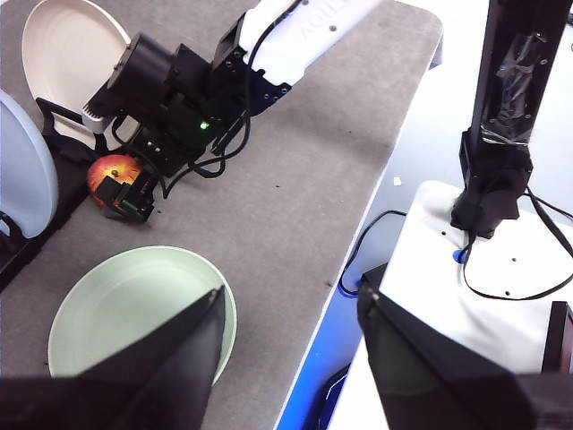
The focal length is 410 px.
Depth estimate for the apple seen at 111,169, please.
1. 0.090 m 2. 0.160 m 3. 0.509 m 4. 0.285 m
3. 0.509 m
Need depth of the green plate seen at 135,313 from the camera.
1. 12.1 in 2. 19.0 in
2. 19.0 in
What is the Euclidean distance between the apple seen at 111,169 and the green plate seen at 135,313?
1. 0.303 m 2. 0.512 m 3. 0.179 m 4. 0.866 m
3. 0.179 m
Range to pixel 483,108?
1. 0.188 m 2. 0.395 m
2. 0.395 m
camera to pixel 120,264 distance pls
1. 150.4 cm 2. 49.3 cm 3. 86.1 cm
2. 49.3 cm
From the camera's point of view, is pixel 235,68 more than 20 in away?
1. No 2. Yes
1. No
